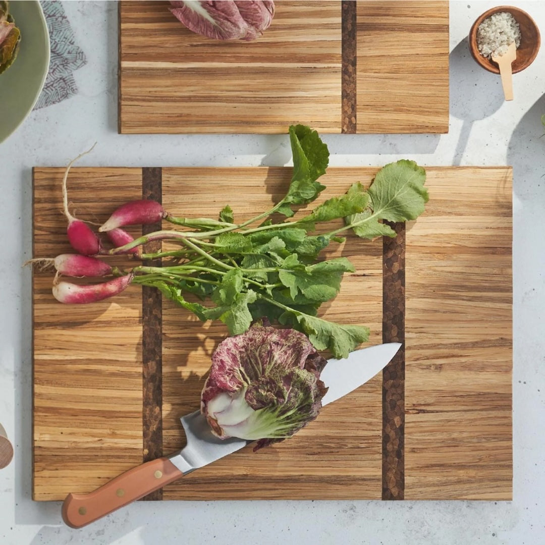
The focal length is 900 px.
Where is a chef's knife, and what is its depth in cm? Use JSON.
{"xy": [212, 443], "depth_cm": 82.6}
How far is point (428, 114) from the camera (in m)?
0.85
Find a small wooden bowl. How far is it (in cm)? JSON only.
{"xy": [525, 40], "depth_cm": 84.3}
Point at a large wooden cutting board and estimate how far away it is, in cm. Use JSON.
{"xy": [356, 435], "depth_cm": 85.3}
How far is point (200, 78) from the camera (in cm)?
84.4
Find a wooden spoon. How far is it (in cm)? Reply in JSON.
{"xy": [506, 69], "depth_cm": 83.3}
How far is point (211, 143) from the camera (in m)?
0.86
